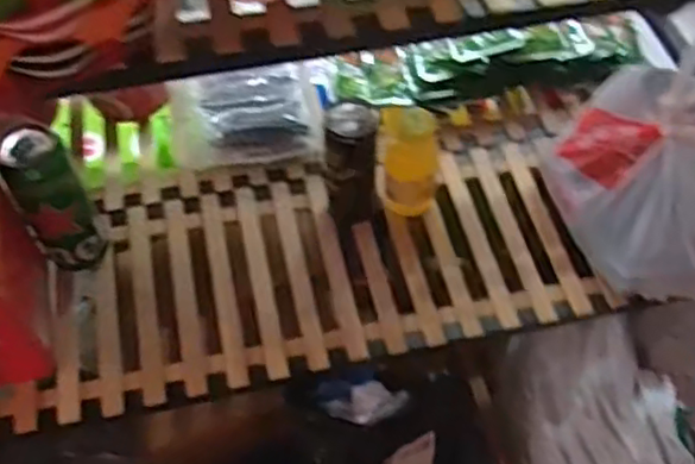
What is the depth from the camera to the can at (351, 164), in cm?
79.3
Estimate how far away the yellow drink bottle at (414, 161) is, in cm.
80.3
